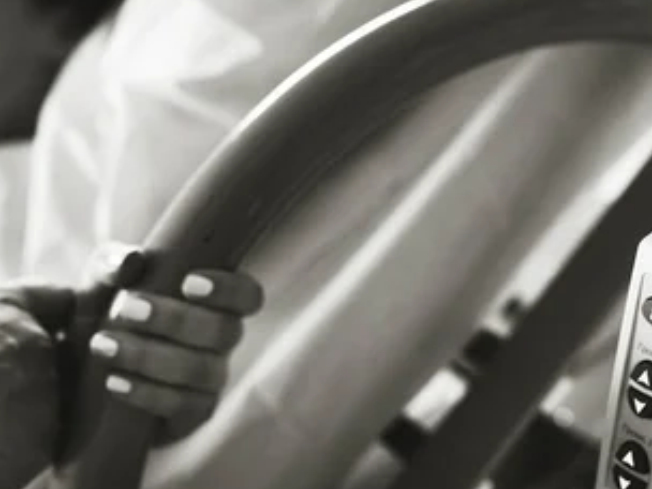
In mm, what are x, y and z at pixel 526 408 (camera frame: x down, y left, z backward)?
(115, -140, -665)

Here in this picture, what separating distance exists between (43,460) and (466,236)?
287 millimetres

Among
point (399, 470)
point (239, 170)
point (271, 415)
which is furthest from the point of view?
point (399, 470)

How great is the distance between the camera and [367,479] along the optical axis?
72cm

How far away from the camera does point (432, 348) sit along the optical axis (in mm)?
640

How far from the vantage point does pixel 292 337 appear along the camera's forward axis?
0.59 m

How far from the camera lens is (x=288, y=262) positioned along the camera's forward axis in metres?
0.58

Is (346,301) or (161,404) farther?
(346,301)

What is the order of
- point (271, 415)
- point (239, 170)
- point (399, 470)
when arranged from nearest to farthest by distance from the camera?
point (239, 170), point (271, 415), point (399, 470)

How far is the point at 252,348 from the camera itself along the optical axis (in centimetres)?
61

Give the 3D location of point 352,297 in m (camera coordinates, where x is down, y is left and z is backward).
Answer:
(0.03, -0.02, -0.59)

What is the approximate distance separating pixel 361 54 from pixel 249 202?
3.5 inches

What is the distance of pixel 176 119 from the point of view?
60 centimetres

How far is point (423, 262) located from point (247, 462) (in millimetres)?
165

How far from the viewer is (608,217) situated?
69 centimetres

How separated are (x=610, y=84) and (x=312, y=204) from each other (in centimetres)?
22

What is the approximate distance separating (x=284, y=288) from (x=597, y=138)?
0.79 ft

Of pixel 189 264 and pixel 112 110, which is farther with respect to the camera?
pixel 112 110

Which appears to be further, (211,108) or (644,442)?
(211,108)

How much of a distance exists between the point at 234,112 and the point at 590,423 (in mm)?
503

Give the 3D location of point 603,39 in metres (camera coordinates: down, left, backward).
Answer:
(-0.12, -0.16, -0.53)

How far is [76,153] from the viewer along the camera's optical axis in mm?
775

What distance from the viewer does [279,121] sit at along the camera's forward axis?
44cm
